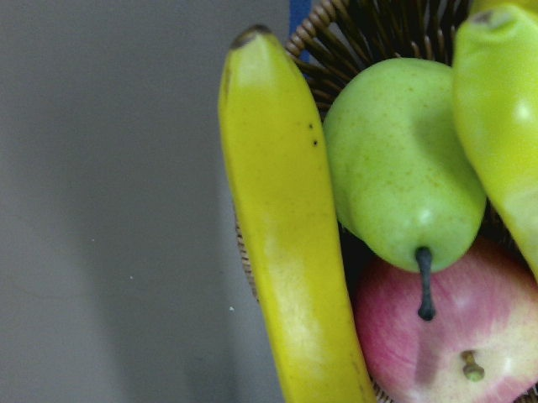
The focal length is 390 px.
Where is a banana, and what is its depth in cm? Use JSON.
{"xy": [286, 253], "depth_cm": 13.7}
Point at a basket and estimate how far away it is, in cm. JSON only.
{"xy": [378, 34], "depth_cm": 16.1}
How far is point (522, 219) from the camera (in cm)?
11.2
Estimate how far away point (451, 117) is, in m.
0.125
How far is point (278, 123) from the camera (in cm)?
11.9
